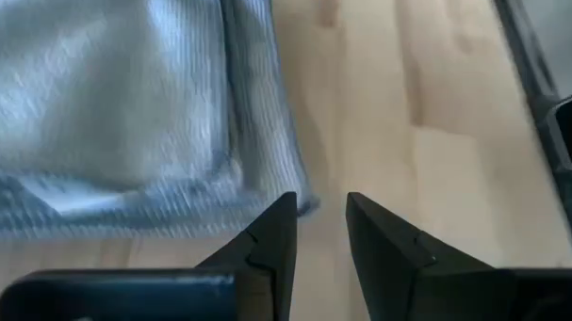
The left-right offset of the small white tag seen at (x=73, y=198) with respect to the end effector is 0.089m left.
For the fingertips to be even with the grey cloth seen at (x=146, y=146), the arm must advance 0.016m.
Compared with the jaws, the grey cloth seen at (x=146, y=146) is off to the left.
